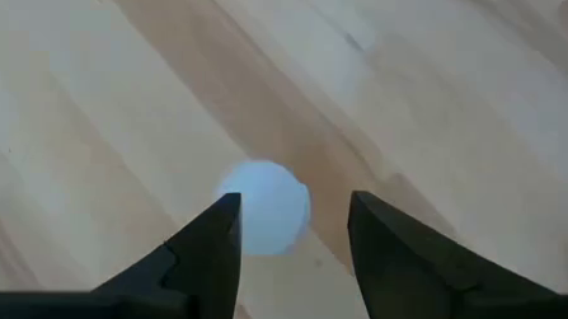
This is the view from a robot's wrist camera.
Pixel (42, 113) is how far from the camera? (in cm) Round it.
18 cm
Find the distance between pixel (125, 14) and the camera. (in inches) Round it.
7 in
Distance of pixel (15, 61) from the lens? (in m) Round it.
0.18 m
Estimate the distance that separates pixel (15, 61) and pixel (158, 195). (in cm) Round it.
10 cm
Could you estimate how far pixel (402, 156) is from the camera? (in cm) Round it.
17 cm
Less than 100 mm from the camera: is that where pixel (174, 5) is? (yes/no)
no
